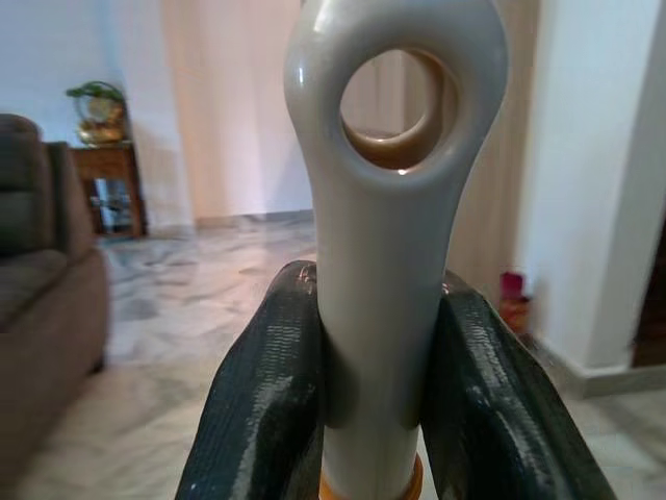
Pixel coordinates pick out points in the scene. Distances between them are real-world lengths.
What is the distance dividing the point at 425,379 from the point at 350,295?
25 mm

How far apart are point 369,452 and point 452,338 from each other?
3.1 centimetres

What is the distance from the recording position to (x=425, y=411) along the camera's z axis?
0.078m

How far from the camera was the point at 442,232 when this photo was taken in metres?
0.064

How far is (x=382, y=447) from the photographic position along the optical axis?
0.082m

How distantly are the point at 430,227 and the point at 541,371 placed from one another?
0.095 ft

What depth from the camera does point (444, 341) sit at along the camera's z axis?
0.227ft

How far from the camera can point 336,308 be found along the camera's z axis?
0.220 feet

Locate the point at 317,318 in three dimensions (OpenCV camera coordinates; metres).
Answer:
(-0.003, 0.012, 0.069)

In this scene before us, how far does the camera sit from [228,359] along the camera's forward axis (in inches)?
2.53

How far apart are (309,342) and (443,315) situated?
24mm

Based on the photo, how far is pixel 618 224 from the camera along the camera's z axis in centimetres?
109.6

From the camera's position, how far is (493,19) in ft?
0.256

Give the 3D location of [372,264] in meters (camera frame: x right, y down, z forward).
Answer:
(0.005, 0.003, 0.062)

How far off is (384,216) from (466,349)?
0.081ft

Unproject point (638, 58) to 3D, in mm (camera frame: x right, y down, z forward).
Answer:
(726, -451, 1023)

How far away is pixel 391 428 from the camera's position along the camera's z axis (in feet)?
0.260
